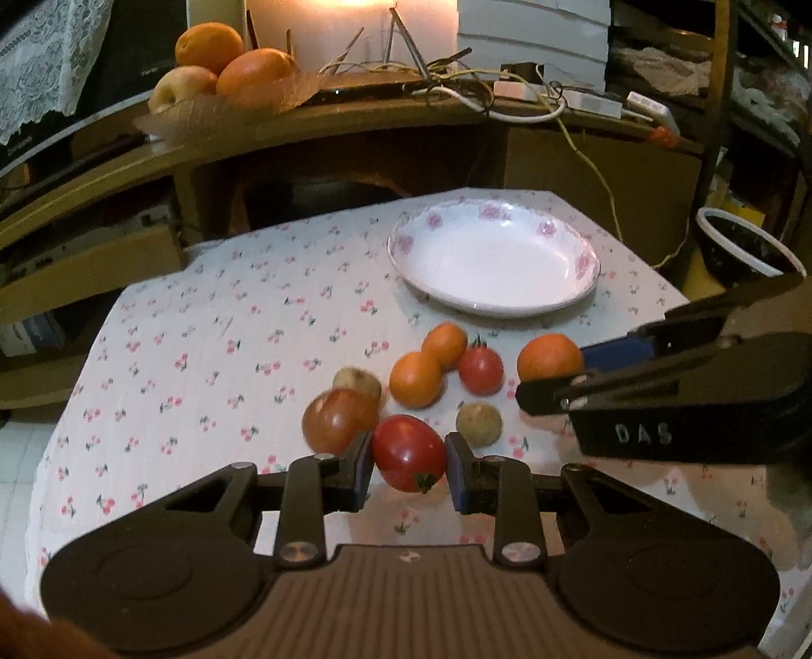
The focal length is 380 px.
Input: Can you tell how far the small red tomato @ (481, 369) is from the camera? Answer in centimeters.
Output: ~22.1 centimeters
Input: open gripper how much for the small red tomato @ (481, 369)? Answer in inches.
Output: ~1.1 inches
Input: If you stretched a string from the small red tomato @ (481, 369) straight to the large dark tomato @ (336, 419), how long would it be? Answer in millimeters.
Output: ~91 millimeters
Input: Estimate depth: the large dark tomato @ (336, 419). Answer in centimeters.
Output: ~18.0 centimeters
